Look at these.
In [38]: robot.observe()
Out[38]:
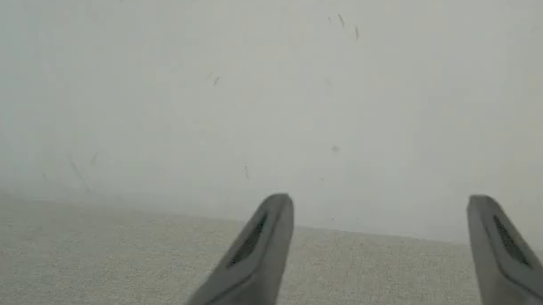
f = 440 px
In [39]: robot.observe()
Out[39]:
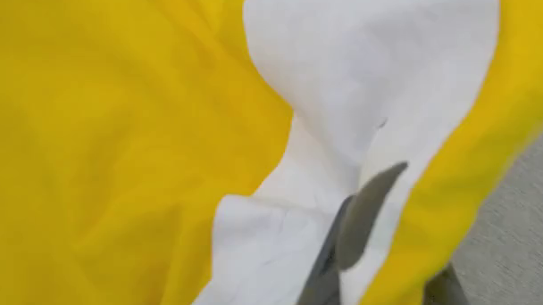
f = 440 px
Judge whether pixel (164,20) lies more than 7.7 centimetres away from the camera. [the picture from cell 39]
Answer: yes
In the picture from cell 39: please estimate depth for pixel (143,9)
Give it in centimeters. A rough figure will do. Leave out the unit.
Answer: 16
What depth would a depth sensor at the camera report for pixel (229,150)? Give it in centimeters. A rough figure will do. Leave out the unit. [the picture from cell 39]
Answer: 16
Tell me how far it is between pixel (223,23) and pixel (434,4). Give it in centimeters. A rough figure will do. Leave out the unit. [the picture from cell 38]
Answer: 25
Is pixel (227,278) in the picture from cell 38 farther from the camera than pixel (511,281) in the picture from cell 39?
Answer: no
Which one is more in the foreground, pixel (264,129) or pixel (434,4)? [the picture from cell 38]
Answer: pixel (434,4)
